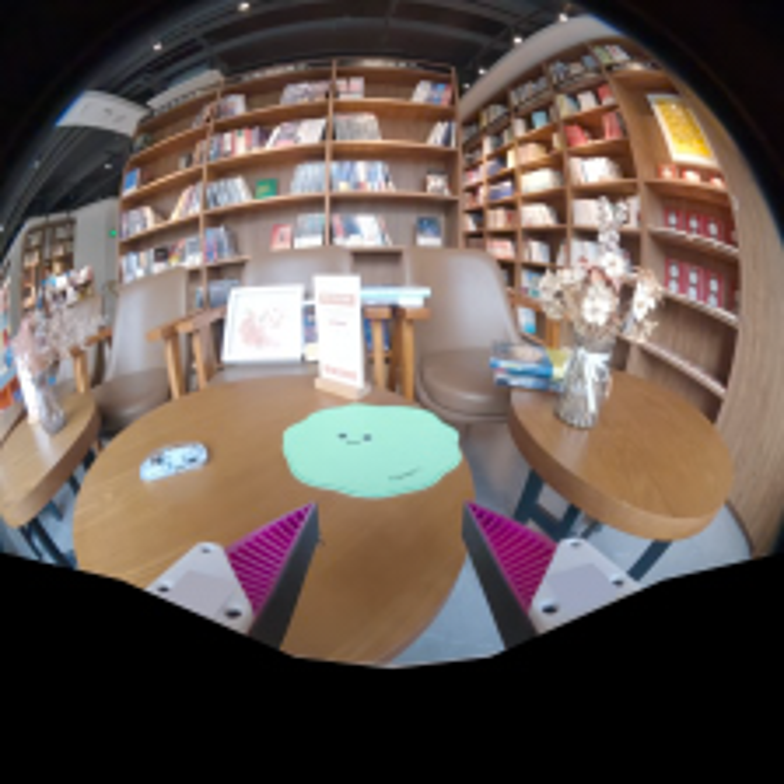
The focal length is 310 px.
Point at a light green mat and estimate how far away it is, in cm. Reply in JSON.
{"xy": [372, 449], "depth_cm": 41.3}
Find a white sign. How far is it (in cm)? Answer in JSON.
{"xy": [267, 327], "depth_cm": 102.1}
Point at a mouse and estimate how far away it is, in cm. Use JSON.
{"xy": [173, 460], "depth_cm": 33.5}
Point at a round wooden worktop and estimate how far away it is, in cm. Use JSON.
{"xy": [246, 498], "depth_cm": 31.5}
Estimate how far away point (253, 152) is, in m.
1.361
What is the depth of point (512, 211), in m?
2.850
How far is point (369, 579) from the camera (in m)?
0.235
